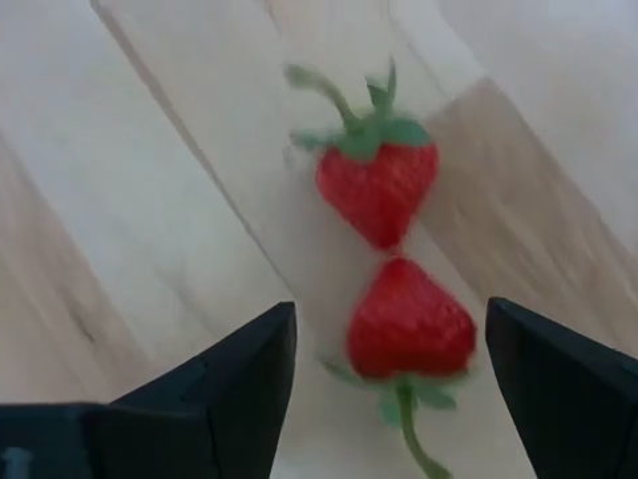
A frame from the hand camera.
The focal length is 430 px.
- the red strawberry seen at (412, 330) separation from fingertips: 13 millimeters
